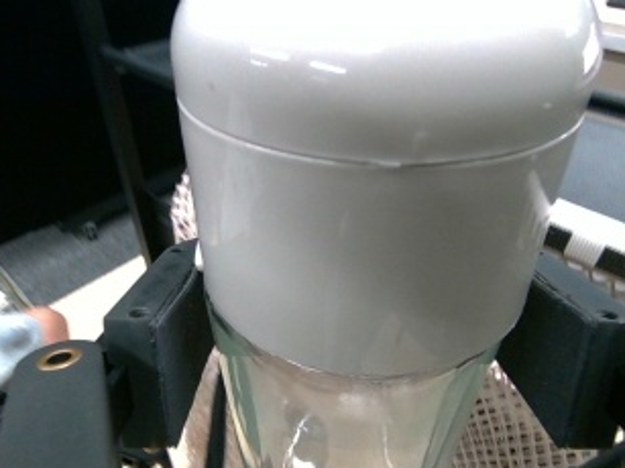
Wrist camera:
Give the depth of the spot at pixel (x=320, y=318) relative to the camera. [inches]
2.6 inches
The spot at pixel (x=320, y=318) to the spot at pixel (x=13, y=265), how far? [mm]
1378 millimeters
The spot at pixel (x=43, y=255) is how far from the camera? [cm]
121.9 centimeters
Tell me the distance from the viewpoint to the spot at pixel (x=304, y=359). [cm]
7.0 centimeters
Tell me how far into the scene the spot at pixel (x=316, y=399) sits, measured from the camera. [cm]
7.7 centimeters
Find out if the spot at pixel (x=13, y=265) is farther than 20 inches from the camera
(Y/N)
Y
